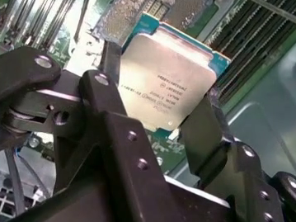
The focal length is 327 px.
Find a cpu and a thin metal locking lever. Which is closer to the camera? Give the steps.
Cpu: pixel (169, 81), depth ≈ 14.4 cm
Thin metal locking lever: pixel (273, 11), depth ≈ 19.8 cm
Compare the depths: 14.4 < 19.8
Answer: cpu
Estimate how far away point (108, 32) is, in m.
0.20
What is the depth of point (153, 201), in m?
0.07
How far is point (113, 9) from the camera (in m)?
0.20
